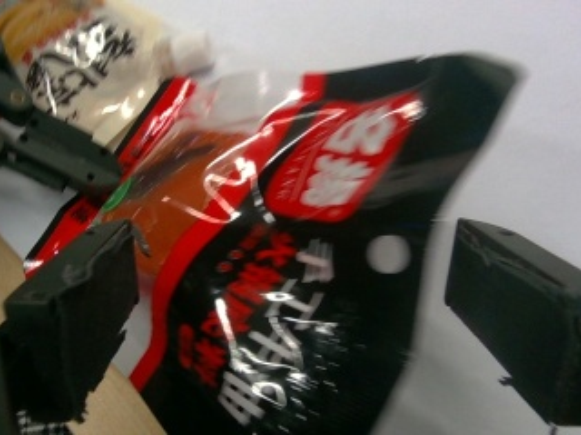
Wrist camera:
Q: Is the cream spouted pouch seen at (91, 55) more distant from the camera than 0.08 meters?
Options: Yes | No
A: Yes
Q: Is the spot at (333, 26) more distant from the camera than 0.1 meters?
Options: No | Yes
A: Yes
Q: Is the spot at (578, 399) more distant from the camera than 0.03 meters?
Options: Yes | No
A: Yes
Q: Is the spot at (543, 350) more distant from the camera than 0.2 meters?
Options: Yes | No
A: No
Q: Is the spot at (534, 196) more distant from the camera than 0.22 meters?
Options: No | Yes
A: No
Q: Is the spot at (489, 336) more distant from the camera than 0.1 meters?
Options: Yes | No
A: No
